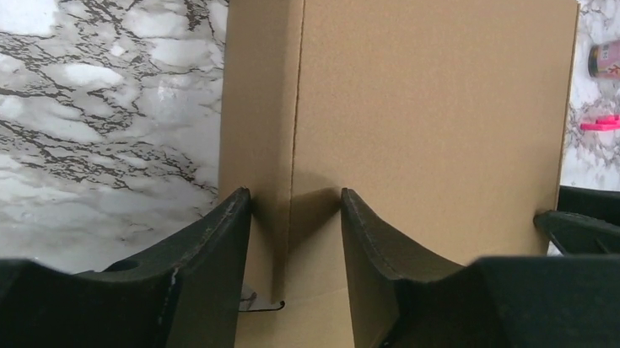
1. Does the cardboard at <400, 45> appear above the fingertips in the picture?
yep
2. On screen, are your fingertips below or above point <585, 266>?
above
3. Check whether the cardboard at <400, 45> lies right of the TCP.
yep
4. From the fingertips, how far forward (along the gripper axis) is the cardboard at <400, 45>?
~59 millimetres
